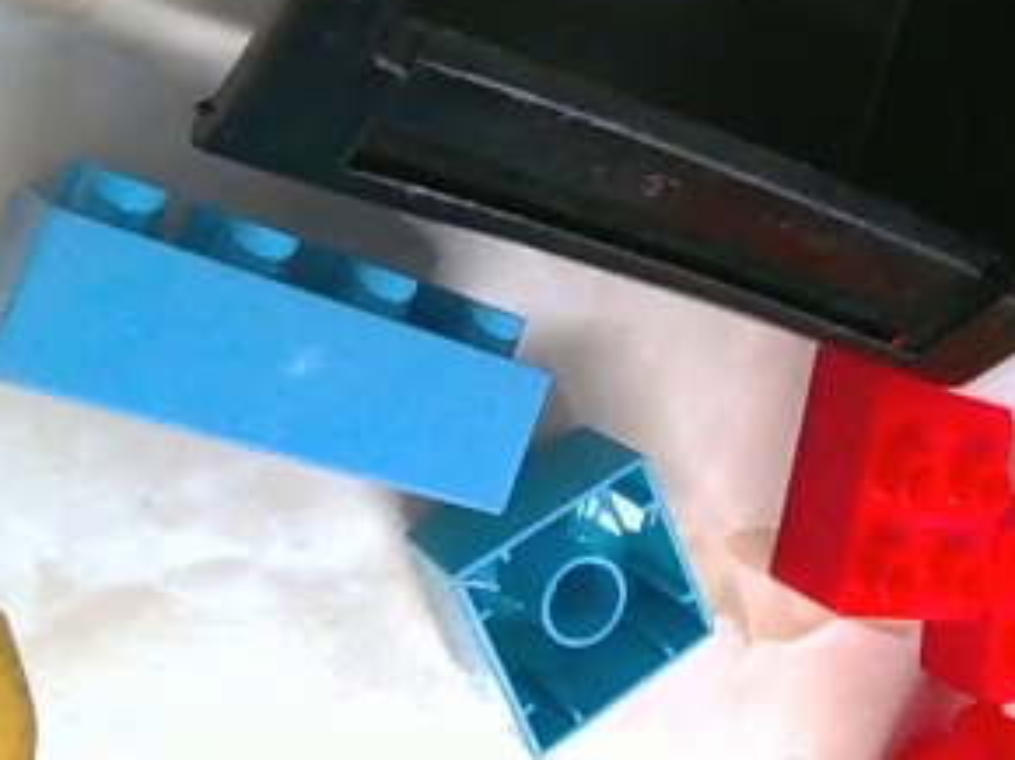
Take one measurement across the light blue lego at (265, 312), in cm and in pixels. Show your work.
Actual size ≈ 2.4 cm
Endpoints: (232, 440), (286, 237)
Apparent size = √((286 − 232)² + (440 − 237)²) = 210 px
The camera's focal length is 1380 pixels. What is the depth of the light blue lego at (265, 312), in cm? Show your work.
Distance = focal length × actual size / apparent size = 1380 × 2.4 / 210 = 15.8 cm
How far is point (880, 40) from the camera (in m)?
0.23
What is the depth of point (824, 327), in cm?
19.6
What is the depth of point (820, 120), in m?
0.23
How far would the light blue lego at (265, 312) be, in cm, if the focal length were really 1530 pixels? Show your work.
Distance = focal length × actual size / apparent size = 1530 × 2.4 / 210 = 17.5 cm
